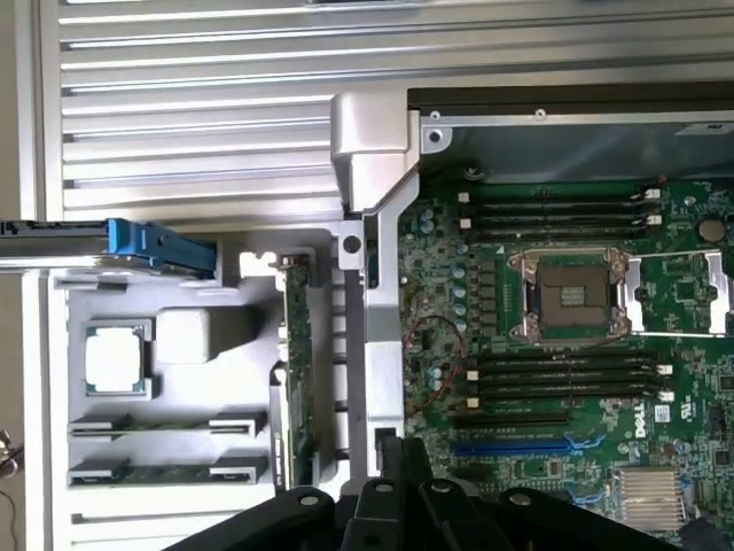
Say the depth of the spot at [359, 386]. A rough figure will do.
~14 inches

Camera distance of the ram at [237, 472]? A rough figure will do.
~14 inches

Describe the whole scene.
An open Dell computer with a green motherboard sits on the right, seen from above. On the left, a grey holder carries computer parts, including a square chip, long thin modules, an upright circuit card and a drive with a blue part, next to a slatted metal surface. Black gripper parts reach in from the bottom edge.

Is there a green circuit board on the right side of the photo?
Yes, there is.

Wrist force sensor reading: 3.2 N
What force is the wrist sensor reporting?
The wrist sensor is reporting 3.2 N.

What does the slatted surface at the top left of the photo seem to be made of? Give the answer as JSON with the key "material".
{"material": "metal"}

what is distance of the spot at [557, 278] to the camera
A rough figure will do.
~14 inches

